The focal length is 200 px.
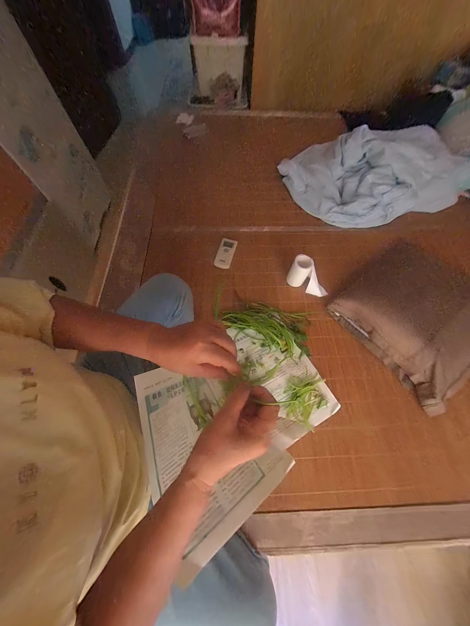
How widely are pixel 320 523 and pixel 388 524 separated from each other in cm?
14.6

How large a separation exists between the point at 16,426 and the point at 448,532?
79.3 cm

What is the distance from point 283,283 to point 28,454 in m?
0.687

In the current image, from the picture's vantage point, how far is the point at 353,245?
80.4 cm

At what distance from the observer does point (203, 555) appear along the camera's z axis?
31.8cm

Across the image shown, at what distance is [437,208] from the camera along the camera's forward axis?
2.972 ft

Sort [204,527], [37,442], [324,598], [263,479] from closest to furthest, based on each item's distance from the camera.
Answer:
[37,442] → [204,527] → [263,479] → [324,598]

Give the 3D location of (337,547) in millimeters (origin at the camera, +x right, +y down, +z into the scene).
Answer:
(211, 485, 412)

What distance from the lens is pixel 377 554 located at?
0.847m

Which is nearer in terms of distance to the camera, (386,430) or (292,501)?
(292,501)

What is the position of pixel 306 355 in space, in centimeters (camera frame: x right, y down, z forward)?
(20.4, 12.3, 57.4)

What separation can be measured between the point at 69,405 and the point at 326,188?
112.3 cm

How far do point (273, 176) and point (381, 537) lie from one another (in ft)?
4.326

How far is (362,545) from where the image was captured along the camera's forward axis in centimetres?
41.4

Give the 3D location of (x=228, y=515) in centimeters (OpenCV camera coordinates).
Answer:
(-1.1, 35.8, 35.2)

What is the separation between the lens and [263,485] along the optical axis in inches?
15.41

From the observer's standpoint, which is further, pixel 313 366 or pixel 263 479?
pixel 313 366

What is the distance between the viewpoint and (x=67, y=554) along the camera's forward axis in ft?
0.583

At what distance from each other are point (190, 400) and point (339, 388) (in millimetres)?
401

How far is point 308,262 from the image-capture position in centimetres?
62.5

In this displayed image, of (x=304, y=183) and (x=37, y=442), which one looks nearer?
(x=37, y=442)

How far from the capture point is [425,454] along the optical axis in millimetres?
490

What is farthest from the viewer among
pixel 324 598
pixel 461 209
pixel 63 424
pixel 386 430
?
pixel 461 209
